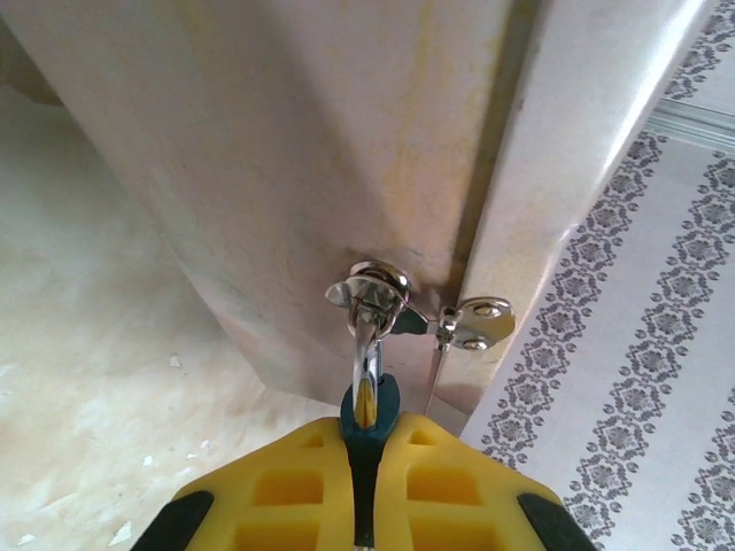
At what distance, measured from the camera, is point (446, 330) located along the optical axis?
8.6cm

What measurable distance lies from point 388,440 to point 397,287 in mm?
27

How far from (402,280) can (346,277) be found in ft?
0.046

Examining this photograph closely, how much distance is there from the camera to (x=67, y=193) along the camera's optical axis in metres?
0.127

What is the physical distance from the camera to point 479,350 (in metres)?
0.093

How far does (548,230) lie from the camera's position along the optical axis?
62 mm

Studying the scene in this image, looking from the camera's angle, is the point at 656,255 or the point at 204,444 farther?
the point at 656,255

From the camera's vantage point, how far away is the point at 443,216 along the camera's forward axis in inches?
2.62

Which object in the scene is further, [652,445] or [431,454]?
[652,445]

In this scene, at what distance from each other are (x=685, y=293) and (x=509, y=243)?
29.18 inches

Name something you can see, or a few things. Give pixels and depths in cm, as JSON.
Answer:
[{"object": "hasp", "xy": [368, 287], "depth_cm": 7.9}, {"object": "padlock", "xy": [370, 416], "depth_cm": 8.0}]

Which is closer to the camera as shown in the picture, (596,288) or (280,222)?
(280,222)

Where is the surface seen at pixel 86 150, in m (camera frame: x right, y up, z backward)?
(-0.078, 0.037, -0.127)

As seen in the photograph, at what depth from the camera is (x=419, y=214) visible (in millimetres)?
68

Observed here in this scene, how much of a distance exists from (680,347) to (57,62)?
776mm

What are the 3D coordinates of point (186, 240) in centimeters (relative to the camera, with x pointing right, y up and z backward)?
(-3.7, 0.8, -9.6)

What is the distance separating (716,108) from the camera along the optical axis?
0.652m

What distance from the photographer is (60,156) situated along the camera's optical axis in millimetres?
121
